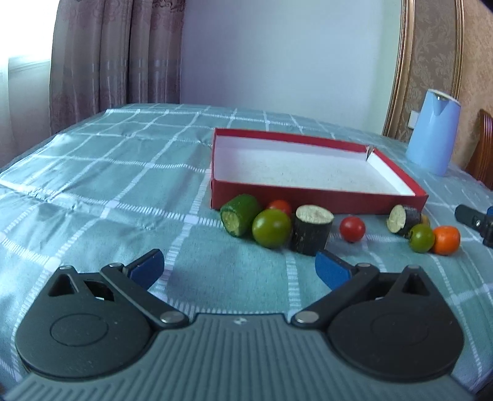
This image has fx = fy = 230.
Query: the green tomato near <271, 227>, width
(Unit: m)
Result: 0.033 meters
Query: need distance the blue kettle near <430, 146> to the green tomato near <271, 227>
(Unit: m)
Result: 0.601 meters
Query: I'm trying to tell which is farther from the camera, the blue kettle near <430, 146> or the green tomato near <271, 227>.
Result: The blue kettle
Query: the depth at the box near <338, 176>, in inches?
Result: 13.7 inches
